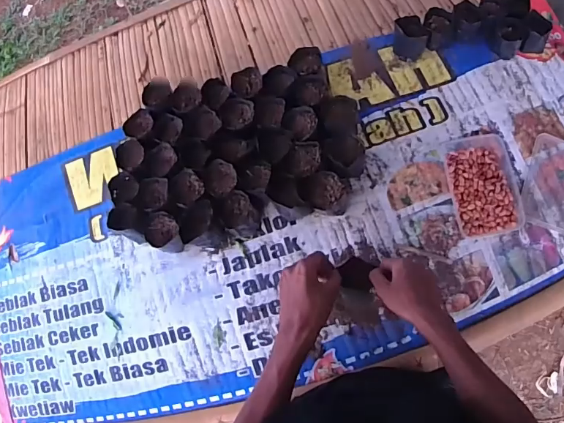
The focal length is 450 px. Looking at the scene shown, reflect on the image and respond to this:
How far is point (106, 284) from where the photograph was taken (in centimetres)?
78.8

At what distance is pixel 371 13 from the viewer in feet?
2.777

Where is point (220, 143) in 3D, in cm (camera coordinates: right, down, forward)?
(-10.7, -11.6, 76.5)

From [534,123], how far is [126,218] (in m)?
0.754

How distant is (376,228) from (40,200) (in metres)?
0.683

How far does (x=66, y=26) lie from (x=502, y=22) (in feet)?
8.180

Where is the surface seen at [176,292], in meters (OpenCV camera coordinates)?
(-0.182, 0.143, 0.759)

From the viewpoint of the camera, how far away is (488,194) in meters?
0.684

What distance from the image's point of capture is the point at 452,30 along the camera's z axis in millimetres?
757

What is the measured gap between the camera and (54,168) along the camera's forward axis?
87.3 cm

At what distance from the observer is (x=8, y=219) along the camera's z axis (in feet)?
2.849

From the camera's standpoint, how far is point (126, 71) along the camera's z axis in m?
0.918

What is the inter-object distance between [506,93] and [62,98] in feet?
3.173

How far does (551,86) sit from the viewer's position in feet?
2.447

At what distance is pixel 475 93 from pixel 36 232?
36.47 inches

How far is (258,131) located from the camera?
755mm

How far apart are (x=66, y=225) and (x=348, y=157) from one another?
22.66 inches

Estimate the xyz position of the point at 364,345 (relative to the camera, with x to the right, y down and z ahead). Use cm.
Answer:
(12.9, 22.0, 69.8)
